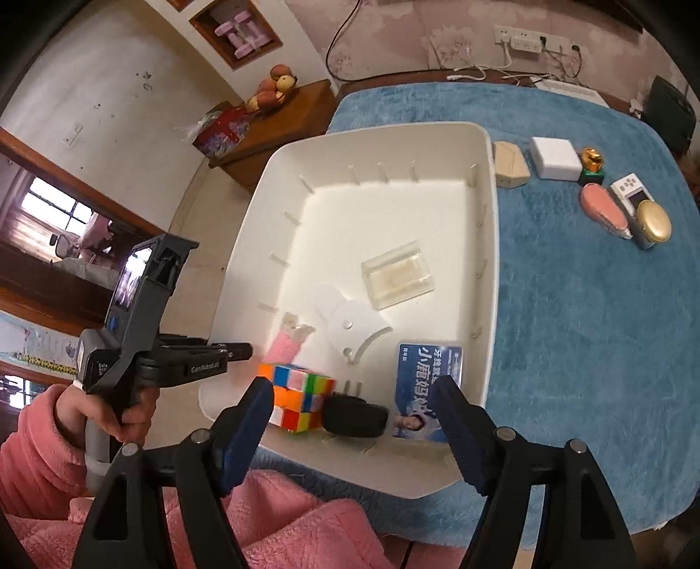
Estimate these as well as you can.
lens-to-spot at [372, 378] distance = 26.3cm
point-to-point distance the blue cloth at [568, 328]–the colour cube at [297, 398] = 26.6cm
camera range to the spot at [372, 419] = 22.5cm
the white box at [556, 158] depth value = 21.4cm
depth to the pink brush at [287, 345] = 29.5cm
